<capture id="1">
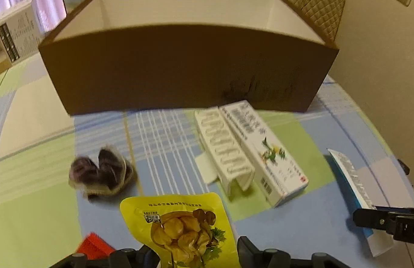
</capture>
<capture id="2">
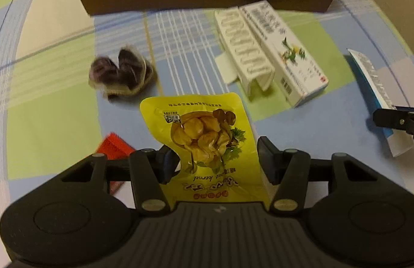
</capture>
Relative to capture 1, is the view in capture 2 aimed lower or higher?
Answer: Lower
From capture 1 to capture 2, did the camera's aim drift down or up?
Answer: Down
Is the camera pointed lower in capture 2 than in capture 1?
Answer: Yes
